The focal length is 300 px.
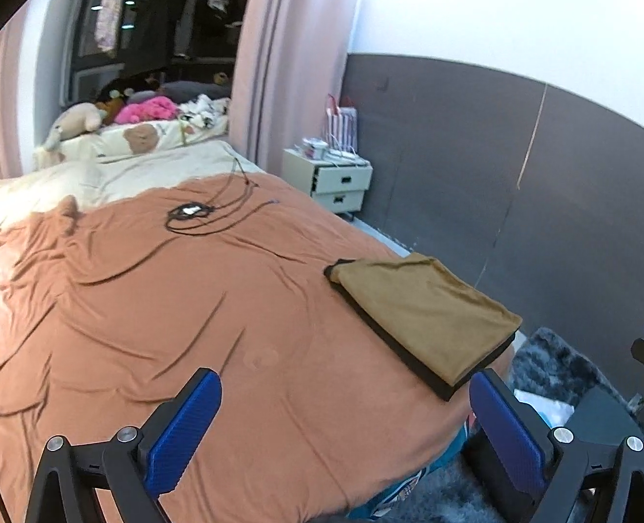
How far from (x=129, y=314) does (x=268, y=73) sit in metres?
1.567

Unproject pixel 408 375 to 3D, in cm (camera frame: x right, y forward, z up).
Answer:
(14.0, 45.0, -18.5)

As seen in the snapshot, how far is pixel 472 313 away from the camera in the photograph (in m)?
0.531

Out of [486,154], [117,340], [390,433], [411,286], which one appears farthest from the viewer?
[486,154]

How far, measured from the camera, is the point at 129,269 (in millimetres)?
592

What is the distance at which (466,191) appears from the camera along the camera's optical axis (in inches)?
54.82

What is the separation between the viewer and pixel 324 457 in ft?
1.049

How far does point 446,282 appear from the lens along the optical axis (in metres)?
0.628

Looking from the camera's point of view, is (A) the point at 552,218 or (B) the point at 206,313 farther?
(A) the point at 552,218

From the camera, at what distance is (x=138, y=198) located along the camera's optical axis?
88.2 cm

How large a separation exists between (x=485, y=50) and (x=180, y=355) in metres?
1.709

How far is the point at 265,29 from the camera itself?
4.289 ft

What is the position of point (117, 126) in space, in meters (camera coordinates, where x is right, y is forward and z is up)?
(-1.211, 1.335, 0.810)

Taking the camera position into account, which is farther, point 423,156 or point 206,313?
point 423,156

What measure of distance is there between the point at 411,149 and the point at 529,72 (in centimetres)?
83.0

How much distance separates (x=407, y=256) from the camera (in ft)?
2.337

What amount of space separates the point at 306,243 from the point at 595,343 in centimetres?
139.7

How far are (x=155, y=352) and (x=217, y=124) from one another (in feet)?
5.220

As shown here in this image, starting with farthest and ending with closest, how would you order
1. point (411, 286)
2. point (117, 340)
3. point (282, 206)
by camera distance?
point (282, 206) → point (411, 286) → point (117, 340)

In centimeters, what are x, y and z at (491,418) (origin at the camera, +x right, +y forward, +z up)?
(6.2, 8.7, -5.8)

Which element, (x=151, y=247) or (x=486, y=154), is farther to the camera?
(x=486, y=154)

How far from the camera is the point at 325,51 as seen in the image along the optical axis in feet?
5.273

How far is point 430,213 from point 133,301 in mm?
1512
